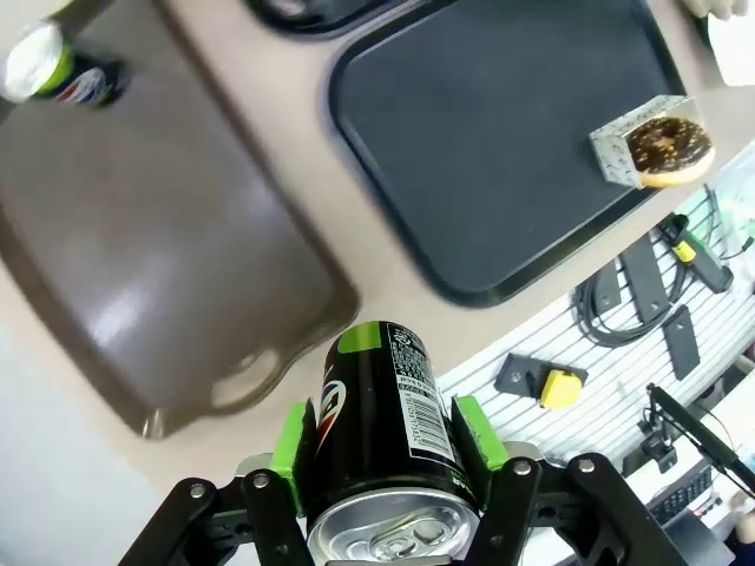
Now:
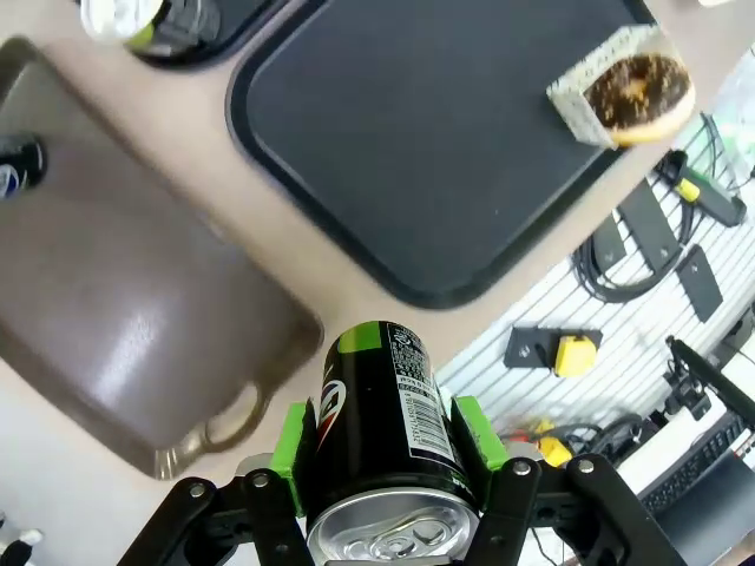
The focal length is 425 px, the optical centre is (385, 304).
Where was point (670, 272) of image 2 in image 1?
[657, 327]
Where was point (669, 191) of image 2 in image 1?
[667, 251]
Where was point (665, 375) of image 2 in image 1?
[640, 423]
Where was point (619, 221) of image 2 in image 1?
[620, 270]
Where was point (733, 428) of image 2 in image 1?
[694, 487]
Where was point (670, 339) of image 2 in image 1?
[651, 386]
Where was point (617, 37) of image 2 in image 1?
[655, 101]
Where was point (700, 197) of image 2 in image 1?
[694, 260]
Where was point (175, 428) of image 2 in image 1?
[174, 387]
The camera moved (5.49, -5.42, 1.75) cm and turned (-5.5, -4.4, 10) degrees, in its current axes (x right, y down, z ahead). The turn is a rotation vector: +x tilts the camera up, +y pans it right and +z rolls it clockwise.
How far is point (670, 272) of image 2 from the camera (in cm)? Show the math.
Match in image 1: (657, 327)
Lens distortion: too large to triangulate
Depth ~ 57.5 cm
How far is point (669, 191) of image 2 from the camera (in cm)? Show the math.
Match in image 1: (667, 251)
Lens distortion: too large to triangulate
Depth ~ 51.1 cm
